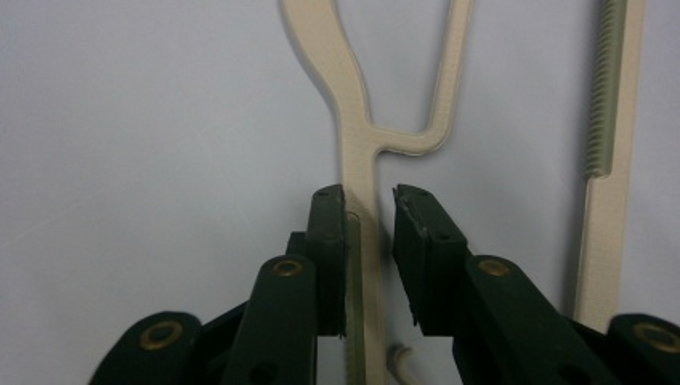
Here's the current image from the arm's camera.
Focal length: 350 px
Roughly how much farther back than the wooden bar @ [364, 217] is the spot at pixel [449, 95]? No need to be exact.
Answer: 3 centimeters
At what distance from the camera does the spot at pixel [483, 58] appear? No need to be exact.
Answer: 12 centimeters
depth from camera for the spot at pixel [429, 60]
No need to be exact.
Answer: 12 centimeters
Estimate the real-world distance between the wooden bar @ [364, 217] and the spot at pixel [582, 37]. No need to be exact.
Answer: 11 centimeters
